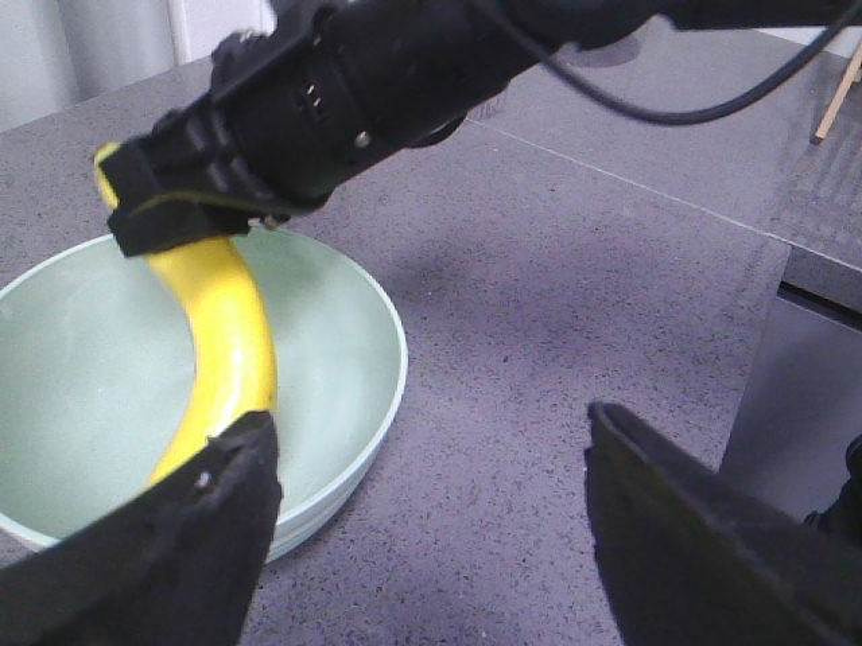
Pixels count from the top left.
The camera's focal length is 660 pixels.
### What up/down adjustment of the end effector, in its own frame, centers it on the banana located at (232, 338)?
The gripper should go 5.3 cm down.

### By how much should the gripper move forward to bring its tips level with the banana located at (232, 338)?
Approximately 18.1 cm.

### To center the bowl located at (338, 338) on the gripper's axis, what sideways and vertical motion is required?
It's 4.8 cm to the left and 8.0 cm down in the gripper's frame.

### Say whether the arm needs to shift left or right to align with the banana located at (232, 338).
Should be left.

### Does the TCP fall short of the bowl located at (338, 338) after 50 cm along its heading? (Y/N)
N

